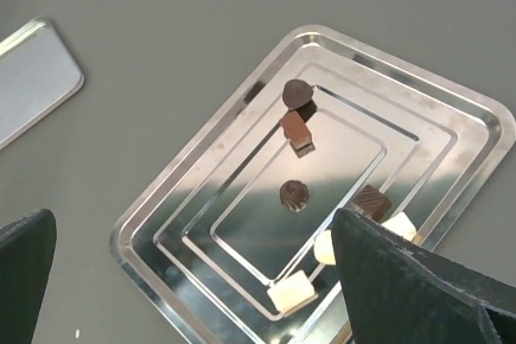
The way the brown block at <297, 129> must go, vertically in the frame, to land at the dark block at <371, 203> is down.
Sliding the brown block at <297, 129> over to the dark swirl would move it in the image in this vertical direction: down.
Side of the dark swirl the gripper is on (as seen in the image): left
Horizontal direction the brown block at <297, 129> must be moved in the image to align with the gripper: left.
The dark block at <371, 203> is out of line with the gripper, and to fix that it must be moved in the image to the left.
